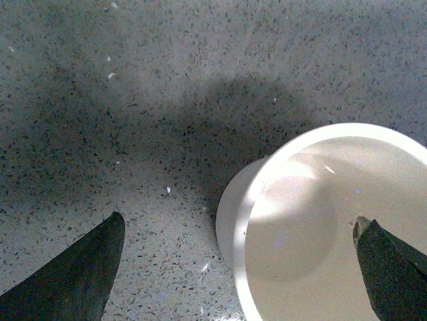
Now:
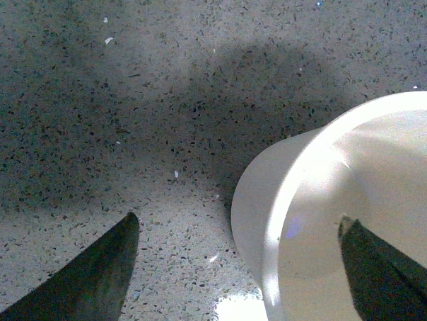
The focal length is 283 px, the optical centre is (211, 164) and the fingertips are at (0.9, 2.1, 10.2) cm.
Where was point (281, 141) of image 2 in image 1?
[258, 160]
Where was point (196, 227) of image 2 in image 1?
[185, 236]
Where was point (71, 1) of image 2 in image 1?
[80, 43]
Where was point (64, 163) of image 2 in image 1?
[70, 180]
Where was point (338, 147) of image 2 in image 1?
[307, 165]
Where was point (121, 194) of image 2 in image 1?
[120, 207]
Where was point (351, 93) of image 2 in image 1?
[318, 119]
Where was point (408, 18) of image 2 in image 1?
[363, 57]
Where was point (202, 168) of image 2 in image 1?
[191, 184]
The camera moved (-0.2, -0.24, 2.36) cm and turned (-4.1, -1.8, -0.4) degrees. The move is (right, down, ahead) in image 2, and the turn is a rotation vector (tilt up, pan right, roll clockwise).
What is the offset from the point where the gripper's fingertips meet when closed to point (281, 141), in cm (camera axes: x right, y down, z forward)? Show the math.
Match in image 1: (258, 160)
Lens distortion: small
With the camera's turn undone = (258, 160) rotated by (4.1, 1.8, 0.4) degrees = (267, 140)
Disparity in x = 267 - 281 = -14 px
Pixels from centre = 267 - 211 = 56 px
Depth = (focal length * move right - pixels from centre * move ahead) / disparity = (283 * (-0.2) - 56 * 2.36) / (-14) = (-56.6 - 132.16) / (-14) = -188.76 / (-14) = 13.5 cm
Right of the camera = (x - centre x) * depth / focal length = (281 - 211) * 13.5 / 283 = 3.3 cm
Down from the camera = (y - centre y) * depth / focal length = (141 - 164) * 13.5 / 283 = -1.1 cm
From the fingertips = (right, down, depth) - fingertips = (3.3, -1.1, 13.5) - (0.9, 2.1, 10.2) = (2.4, -3.2, 3.3) cm
Between the fingers? no
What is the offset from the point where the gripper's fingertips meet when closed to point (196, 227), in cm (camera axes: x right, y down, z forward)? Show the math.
Match in image 1: (185, 236)
Lens distortion: small
With the camera's turn undone = (185, 236) rotated by (4.1, 1.8, 0.4) degrees = (194, 214)
Disparity in y = 214 - 227 = -13 px
Pixels from centre = 214 - 164 = 50 px
Depth = (focal length * move down - pixels from centre * move ahead) / disparity = (283 * (-0.24) - 50 * 2.36) / (-13) = (-67.92 - 118) / (-13) = -185.92 / (-13) = 14.3 cm
Right of the camera = (x - centre x) * depth / focal length = (196 - 211) * 14.3 / 283 = -0.8 cm
Down from the camera = (y - centre y) * depth / focal length = (227 - 164) * 14.3 / 283 = 3.2 cm
From the fingertips = (right, down, depth) - fingertips = (-0.8, 3.2, 14.3) - (0.9, 2.1, 10.2) = (-1.7, 1.1, 4.1) cm
Between the fingers? no
